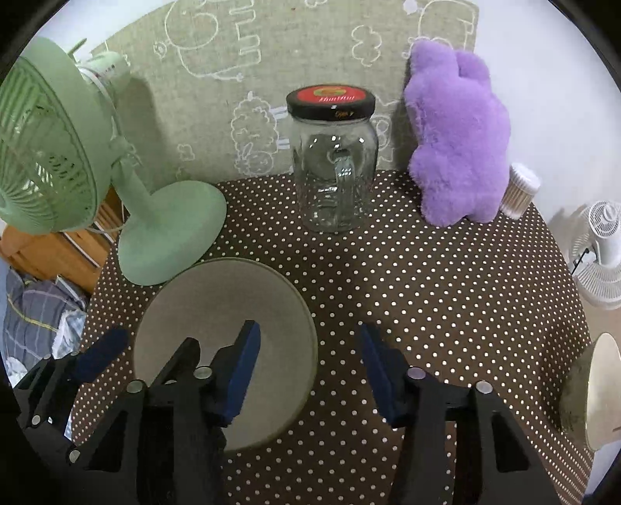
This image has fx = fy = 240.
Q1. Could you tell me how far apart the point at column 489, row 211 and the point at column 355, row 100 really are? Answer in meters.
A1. The point at column 355, row 100 lies at a distance from the point at column 489, row 211 of about 0.204 m.

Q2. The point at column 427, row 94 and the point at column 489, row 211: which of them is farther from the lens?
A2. Between the point at column 489, row 211 and the point at column 427, row 94, the one that lies farther from the camera is the point at column 489, row 211.

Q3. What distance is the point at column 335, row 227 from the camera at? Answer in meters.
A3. By my estimate, the point at column 335, row 227 is 0.239 m from the camera.

